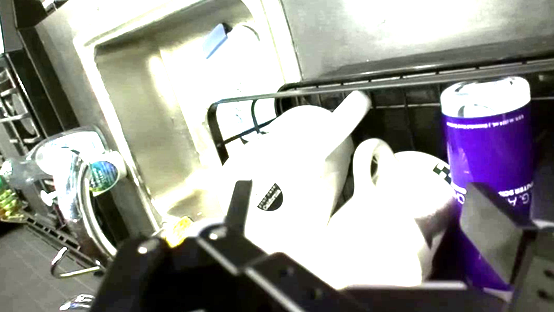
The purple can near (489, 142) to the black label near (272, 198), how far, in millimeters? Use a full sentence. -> The segment joining the purple can near (489, 142) and the black label near (272, 198) has a length of 152 millimeters.
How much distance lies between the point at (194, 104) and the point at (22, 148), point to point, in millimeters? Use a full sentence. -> The actual distance between the point at (194, 104) and the point at (22, 148) is close to 521 millimeters.
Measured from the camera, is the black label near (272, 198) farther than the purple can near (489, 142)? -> Yes.
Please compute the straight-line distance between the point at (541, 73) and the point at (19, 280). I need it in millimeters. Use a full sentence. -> The distance separating the point at (541, 73) and the point at (19, 280) is roughly 1245 millimeters.
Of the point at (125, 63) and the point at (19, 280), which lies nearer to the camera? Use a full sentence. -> Of the two, the point at (125, 63) and the point at (19, 280), the one nearest the camera is the point at (125, 63).
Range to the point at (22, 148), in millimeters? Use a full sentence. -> The point at (22, 148) sits 995 millimeters from the camera.
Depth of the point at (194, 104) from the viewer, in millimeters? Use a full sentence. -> The point at (194, 104) appears at a camera distance of 800 millimeters.
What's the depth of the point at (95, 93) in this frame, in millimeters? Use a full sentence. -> Seen from the camera, the point at (95, 93) lies at a depth of 784 millimeters.
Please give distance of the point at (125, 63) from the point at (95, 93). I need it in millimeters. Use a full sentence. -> The straight-line distance between the point at (125, 63) and the point at (95, 93) is 86 millimeters.
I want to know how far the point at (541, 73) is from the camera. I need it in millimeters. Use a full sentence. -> Seen from the camera, the point at (541, 73) lies at a depth of 210 millimeters.
